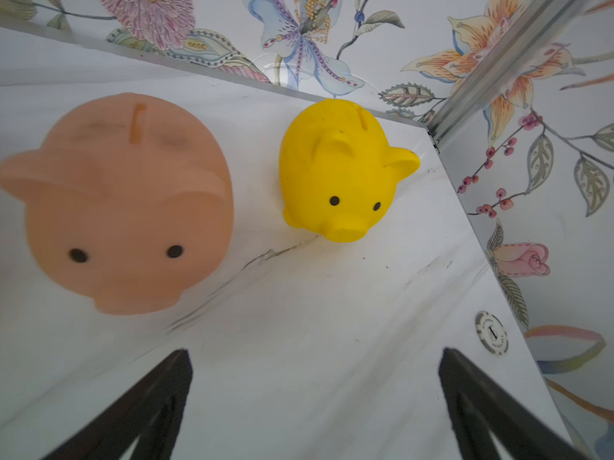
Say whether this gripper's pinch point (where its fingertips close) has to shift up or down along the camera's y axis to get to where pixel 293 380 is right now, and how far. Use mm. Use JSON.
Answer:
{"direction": "down", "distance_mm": 57}

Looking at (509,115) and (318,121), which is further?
(509,115)

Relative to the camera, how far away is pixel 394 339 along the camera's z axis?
239 millimetres

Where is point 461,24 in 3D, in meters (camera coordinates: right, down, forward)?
(0.218, -0.270, 0.347)

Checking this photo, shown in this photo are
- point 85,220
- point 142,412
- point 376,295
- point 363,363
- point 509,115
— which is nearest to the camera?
point 142,412

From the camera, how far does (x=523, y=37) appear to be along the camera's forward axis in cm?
34.7

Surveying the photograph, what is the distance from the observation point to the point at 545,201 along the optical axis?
1.127ft

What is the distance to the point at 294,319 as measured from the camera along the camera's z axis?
0.216 metres

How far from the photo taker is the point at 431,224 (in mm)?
328

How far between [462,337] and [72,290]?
31.5 cm

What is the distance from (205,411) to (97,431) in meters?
0.125

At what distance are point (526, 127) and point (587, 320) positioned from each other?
250mm

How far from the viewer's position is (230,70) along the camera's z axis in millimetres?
353

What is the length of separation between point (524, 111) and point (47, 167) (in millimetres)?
520

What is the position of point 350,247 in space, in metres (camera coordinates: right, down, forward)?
(0.046, 0.016, 0.269)

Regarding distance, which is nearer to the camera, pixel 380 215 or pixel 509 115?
pixel 380 215

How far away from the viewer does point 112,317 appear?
17.6 centimetres

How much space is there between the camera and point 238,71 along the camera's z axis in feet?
1.168

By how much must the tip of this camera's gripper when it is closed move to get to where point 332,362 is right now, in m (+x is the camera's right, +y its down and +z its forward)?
(0.018, 0.052, 0.114)

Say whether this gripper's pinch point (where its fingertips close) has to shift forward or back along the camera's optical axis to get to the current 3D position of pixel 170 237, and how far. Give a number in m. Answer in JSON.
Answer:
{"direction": "forward", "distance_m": 0.026}

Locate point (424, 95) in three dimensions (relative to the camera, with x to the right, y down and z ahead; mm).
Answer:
(206, -220, 438)

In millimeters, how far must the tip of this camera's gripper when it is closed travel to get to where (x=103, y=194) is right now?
107

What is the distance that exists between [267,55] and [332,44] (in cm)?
9.3

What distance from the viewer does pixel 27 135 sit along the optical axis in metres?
0.209

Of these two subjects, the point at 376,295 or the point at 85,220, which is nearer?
the point at 85,220

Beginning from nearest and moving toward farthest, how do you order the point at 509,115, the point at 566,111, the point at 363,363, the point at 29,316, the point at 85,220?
the point at 85,220
the point at 29,316
the point at 363,363
the point at 566,111
the point at 509,115

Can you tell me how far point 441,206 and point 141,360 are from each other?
1.181 feet
